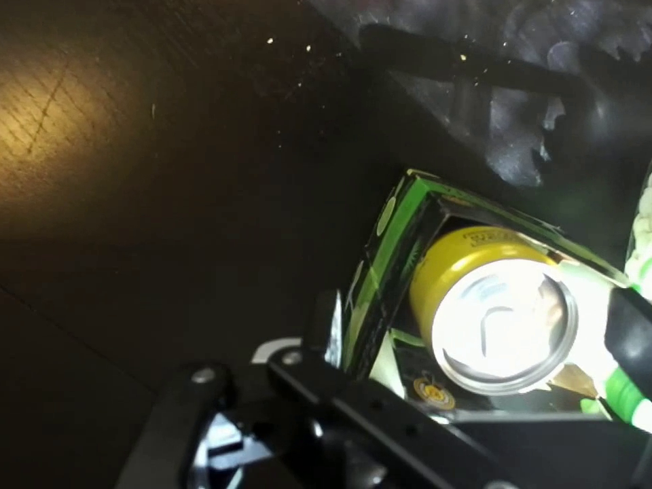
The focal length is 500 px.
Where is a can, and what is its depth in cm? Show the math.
Pixel: (492, 303)
Opposite edges: (457, 229), (529, 389)
Apparent size = sqrt((529 - 457)^2 + (389 - 229)^2) = 175 px
Physical size: about 6.5 cm
Distance from the camera = focal length * physical size / apparent size = 500 * 6.5 / 175 = 18.6 cm
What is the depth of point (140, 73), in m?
0.272
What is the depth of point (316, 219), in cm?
31.1
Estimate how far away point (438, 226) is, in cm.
20.2
